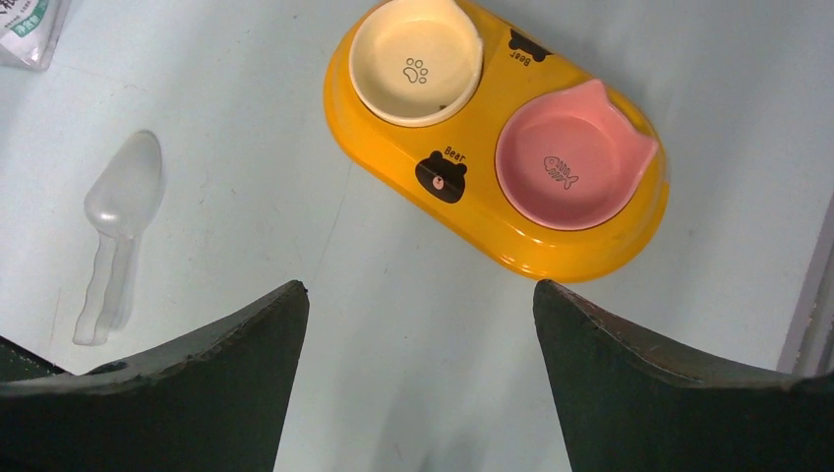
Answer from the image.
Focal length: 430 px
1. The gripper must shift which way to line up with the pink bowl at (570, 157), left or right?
right
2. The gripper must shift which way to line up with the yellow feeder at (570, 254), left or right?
right
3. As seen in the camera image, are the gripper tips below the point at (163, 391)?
no
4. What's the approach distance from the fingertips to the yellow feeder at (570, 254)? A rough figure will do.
15 centimeters
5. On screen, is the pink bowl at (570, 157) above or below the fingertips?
above
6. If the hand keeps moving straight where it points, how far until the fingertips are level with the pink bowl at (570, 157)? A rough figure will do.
23 centimeters
